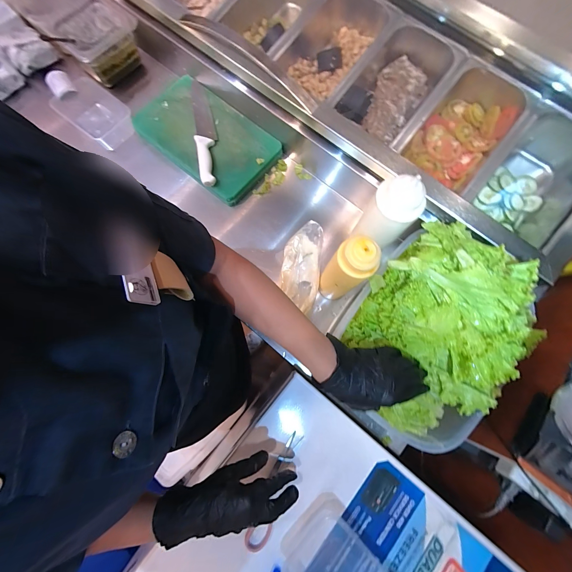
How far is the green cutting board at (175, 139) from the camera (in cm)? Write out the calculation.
Edges: (154, 97), (261, 180)
True size ≈ 33.6 cm
Size in pixels = √((261 - 154)² + (180 - 97)²) = 135 px
Focal length ≈ 260 px
Depth = focal length × true size / size in pixels = 260 × 33.6 / 135 = 64.7 cm
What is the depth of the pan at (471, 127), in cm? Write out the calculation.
Edges: (503, 78), (430, 176)
True size ≈ 26.9 cm
Size in pixels = √((503 - 430)² + (176 - 78)²) = 122 px
Depth = focal length × true size / size in pixels = 260 × 26.9 / 122 = 57.3 cm
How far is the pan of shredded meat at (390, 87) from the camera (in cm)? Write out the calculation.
Edges: (436, 36), (361, 128)
True size ≈ 27.4 cm
Size in pixels = √((436 - 361)² + (128 - 36)²) = 119 px
Depth = focal length × true size / size in pixels = 260 × 27.4 / 119 = 59.9 cm
